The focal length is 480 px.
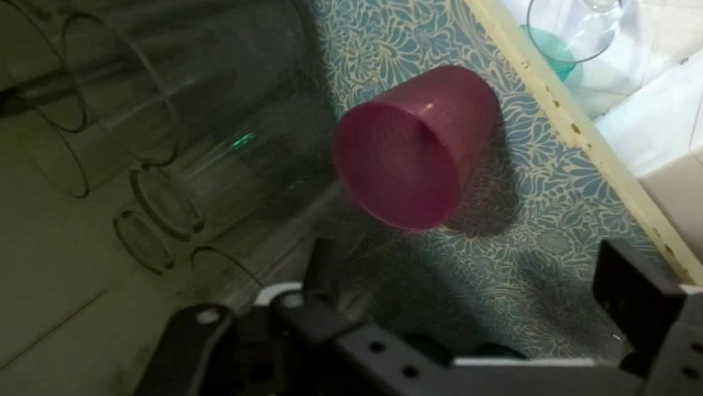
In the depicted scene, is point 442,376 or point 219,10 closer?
point 442,376

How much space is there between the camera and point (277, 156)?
1.176ft

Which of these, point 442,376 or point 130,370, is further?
point 130,370

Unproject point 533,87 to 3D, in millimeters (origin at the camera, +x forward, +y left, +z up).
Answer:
(273, -106, 64)

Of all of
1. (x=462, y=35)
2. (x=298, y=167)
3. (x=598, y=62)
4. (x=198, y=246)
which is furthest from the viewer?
(x=598, y=62)

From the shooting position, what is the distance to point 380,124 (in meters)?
0.26

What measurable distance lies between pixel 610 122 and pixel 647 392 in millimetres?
546

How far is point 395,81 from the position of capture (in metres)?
0.33

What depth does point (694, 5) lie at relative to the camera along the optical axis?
1.628 feet

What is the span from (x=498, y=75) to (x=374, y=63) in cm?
8.6

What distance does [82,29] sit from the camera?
0.25m

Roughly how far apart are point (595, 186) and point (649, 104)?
0.28 m

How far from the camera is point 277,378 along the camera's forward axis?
0.12m

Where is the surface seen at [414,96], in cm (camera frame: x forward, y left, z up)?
(23.9, -3.2, 5.1)

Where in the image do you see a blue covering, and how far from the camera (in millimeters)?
(384, 17), 303 millimeters

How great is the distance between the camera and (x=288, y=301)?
0.378 feet

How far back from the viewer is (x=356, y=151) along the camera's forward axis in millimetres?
267

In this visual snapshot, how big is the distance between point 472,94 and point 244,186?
169 millimetres

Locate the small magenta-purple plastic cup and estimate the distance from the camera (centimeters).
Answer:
(475,106), 26.1 centimeters
